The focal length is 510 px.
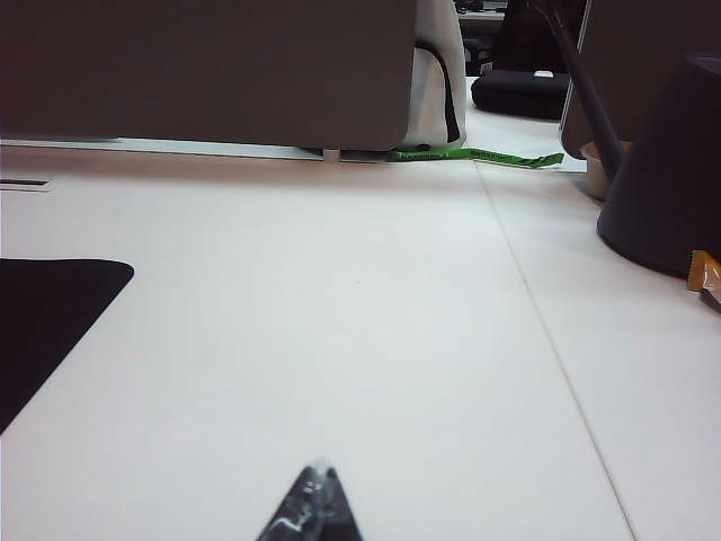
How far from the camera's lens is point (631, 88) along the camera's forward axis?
64.3cm

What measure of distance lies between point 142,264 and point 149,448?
213 millimetres

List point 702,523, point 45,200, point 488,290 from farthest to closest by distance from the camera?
point 45,200
point 488,290
point 702,523

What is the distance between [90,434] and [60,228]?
292 millimetres

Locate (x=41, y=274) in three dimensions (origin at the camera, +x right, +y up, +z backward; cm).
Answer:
(-26.8, -0.5, -42.4)

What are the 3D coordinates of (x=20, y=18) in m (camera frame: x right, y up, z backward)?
(-0.417, 0.302, -0.614)

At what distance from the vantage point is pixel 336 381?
1.090 ft

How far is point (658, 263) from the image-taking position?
47.6 centimetres

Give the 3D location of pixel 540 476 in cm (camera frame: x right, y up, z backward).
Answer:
(9.3, -11.1, -27.6)

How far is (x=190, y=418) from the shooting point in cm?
30.0

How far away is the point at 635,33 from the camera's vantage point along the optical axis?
613 millimetres

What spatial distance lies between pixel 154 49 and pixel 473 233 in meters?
0.449

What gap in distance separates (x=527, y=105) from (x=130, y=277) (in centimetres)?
82.4

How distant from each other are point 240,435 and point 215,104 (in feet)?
1.646

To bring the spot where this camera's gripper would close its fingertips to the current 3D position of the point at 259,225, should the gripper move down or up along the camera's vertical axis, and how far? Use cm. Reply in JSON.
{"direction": "up", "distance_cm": 8.1}

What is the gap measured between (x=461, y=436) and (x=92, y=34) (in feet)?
2.076

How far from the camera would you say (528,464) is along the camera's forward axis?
282mm

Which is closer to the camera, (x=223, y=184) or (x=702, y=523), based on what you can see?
(x=702, y=523)

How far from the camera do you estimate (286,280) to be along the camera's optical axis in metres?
0.439

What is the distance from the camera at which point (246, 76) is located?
64.6 centimetres

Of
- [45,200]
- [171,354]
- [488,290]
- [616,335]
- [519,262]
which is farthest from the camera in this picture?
[45,200]

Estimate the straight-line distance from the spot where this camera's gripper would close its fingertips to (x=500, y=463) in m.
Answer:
0.215

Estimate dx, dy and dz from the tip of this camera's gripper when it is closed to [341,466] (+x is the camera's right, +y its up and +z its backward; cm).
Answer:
(-0.5, -6.9, -18.0)

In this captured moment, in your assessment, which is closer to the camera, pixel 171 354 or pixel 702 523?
pixel 702 523

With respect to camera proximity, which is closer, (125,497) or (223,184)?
(125,497)

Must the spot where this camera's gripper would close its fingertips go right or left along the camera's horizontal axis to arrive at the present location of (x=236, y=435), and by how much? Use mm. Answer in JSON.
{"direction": "left", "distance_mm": 65}

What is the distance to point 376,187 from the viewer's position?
636mm
